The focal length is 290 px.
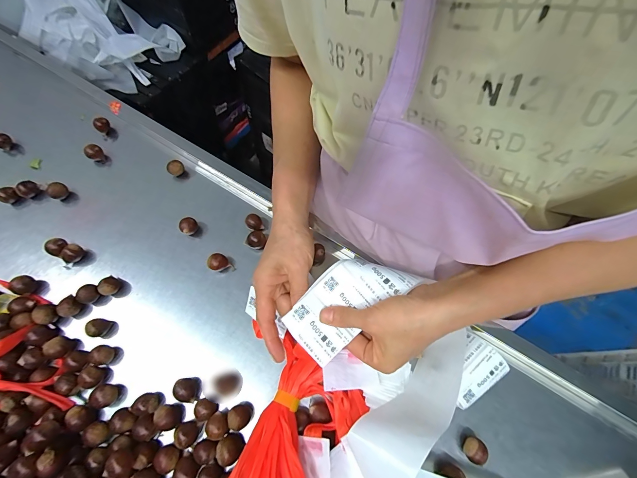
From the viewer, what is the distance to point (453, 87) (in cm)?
15.5

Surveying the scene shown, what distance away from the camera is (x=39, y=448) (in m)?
0.275

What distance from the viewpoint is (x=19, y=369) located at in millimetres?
311

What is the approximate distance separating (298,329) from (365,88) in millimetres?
215

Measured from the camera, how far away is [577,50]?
0.123 metres

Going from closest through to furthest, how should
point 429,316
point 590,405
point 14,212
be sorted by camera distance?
1. point 429,316
2. point 590,405
3. point 14,212

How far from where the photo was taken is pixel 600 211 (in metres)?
0.201

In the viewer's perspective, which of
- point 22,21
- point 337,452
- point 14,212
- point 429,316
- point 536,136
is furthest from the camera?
point 22,21

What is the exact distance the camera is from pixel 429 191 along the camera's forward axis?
194 millimetres

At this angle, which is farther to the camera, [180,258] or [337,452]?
[180,258]

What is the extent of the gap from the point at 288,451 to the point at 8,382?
0.971 feet

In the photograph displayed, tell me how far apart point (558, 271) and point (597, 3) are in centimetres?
18.5

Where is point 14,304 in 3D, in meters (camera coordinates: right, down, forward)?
(-0.346, 0.075, 0.336)

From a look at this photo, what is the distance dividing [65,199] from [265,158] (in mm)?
914

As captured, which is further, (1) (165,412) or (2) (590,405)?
(2) (590,405)

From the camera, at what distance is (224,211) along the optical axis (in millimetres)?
419

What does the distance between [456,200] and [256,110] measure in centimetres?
102.2

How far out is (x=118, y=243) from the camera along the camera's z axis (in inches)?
15.49

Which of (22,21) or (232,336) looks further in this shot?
(22,21)

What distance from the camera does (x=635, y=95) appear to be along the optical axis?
120 mm

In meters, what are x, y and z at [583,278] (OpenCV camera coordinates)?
(0.209, 0.031, 0.232)

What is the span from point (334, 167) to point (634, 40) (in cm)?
25.1

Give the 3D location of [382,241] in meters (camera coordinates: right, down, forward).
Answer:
(0.068, 0.002, 0.314)
